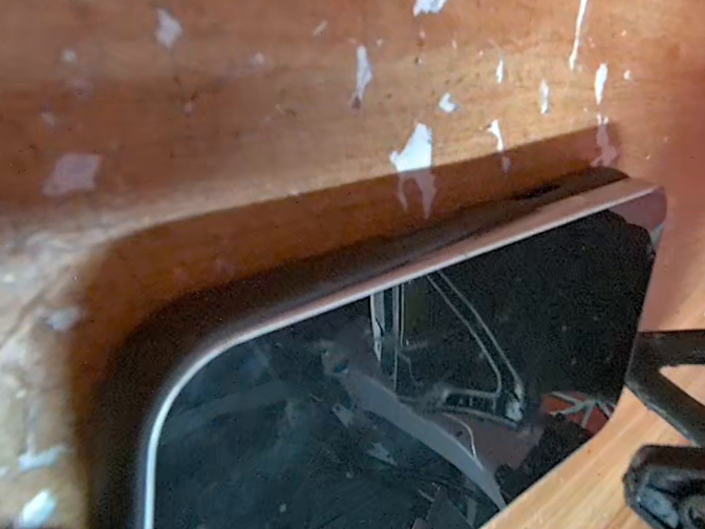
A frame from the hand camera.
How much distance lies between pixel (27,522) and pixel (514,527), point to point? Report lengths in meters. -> About 0.164 meters apart.
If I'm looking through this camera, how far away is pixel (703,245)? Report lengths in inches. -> Somewhere near 11.2 inches.
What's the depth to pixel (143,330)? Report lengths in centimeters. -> I'd estimate 9.8 centimeters.
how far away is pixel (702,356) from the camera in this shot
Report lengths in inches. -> About 8.7 inches.
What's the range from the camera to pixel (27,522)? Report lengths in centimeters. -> 9.8 centimeters, roughly.
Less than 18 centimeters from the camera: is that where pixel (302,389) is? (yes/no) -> Yes
